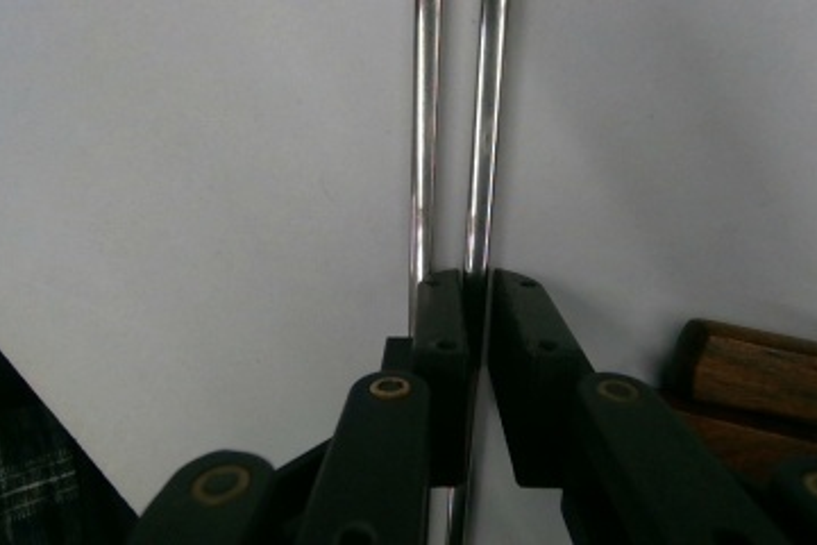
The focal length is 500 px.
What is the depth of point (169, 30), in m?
0.099
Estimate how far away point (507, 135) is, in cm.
9.8
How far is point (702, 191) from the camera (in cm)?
9.7
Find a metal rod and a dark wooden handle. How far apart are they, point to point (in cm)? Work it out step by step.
Metal rod: at (427, 85), depth ≈ 9.7 cm
Dark wooden handle: at (750, 369), depth ≈ 9.2 cm
Difference across the image ≈ 8.1 cm
Depth difference = 9.7 − 9.2 = 0.5 cm
Total distance = √(difference across the image² + depth difference²) = √(8.1² + 0.5²) = 8.1 cm
